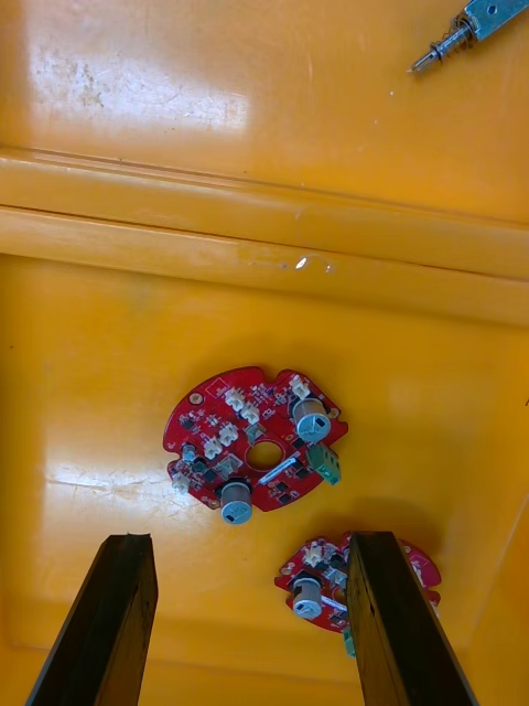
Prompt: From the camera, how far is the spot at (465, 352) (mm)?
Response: 215 mm

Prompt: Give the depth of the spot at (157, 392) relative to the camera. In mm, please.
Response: 226 mm

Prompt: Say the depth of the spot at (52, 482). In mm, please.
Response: 245 mm

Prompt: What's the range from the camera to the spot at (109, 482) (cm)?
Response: 24.4 cm

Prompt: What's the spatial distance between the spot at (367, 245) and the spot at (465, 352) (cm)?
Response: 10.9 cm

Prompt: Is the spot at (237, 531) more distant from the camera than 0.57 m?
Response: no

